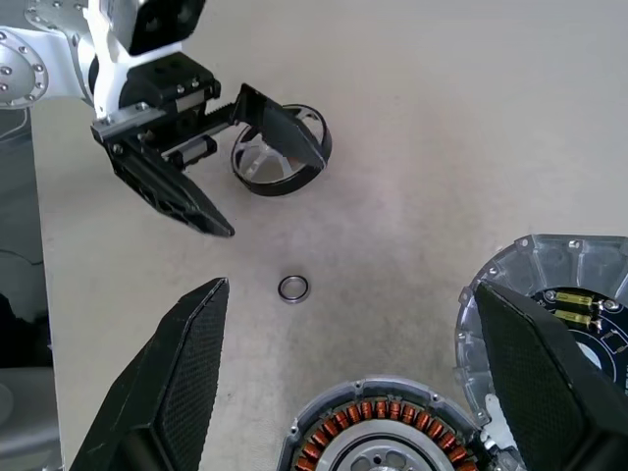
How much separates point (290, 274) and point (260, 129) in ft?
0.32

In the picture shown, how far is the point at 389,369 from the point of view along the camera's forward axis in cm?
19.5

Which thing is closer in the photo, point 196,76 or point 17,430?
point 196,76

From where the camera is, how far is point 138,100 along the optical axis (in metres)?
0.21

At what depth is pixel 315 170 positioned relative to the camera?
0.940ft

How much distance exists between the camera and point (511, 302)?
88mm

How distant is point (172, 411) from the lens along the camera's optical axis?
2.58 inches

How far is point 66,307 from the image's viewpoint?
24.2 centimetres

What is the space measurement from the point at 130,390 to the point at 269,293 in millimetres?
169

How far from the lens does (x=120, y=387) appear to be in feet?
0.22

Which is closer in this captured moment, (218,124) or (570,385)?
(570,385)

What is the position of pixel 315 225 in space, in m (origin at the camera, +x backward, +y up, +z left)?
(-0.268, 0.006, -0.005)

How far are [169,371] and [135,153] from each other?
0.497 ft

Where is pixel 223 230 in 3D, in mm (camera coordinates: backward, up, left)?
(-180, 2, 40)

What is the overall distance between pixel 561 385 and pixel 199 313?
0.232 ft

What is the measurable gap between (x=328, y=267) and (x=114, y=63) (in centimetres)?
16.4

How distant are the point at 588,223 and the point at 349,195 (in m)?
0.16

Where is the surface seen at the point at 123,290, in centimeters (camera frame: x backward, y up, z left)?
(-24.6, -3.7, 11.9)

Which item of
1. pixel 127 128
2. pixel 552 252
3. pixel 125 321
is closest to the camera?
pixel 552 252

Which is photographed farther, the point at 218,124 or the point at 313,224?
the point at 313,224

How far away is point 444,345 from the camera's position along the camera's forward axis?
0.20 meters

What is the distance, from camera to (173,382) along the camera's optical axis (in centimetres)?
6.7

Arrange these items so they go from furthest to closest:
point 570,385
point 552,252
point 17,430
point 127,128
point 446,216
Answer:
point 17,430, point 446,216, point 127,128, point 552,252, point 570,385
